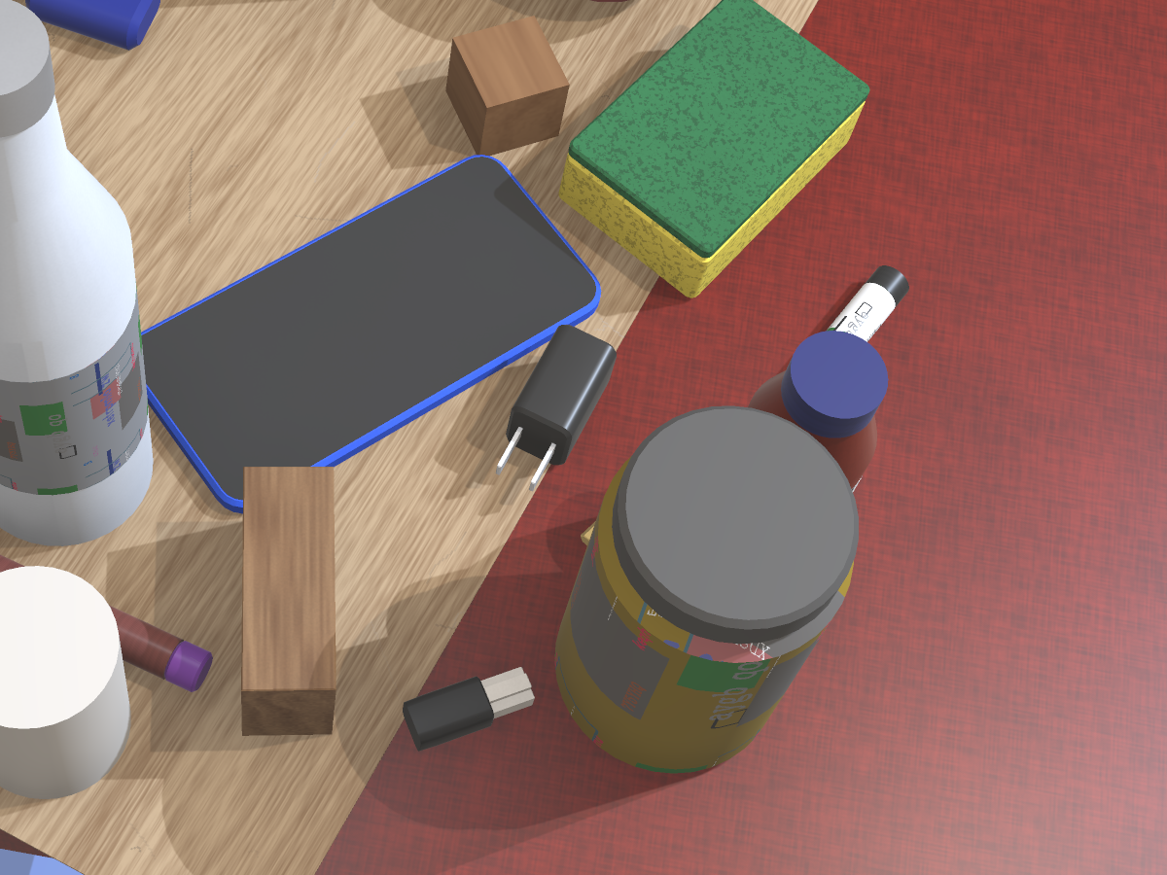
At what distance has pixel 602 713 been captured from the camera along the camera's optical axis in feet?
2.21

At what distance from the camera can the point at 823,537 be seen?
1.980 ft

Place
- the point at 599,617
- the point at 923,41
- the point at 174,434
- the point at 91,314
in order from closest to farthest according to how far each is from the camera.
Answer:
the point at 91,314, the point at 599,617, the point at 174,434, the point at 923,41

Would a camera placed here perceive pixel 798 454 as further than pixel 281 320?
No

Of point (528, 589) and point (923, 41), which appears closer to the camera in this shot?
point (528, 589)

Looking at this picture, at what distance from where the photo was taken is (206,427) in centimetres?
72.3

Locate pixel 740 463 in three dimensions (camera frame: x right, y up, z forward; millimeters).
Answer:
(45, -7, 611)

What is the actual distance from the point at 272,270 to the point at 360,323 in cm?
3.7

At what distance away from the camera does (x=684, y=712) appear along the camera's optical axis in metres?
0.64

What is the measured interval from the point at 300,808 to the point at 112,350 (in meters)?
0.16

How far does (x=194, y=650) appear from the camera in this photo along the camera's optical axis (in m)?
0.68

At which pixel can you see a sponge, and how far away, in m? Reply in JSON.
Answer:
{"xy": [712, 143], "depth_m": 0.772}

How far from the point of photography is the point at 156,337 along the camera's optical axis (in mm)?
736

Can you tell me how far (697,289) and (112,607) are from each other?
0.781 ft

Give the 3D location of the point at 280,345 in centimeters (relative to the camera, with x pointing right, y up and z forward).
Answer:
(-10.5, 3.2, 74.1)

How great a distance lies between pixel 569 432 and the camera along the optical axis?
72.0 cm

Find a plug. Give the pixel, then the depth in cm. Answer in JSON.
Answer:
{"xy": [559, 398], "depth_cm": 72.4}

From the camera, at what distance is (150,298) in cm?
75.2

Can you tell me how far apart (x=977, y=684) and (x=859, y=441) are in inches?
4.81
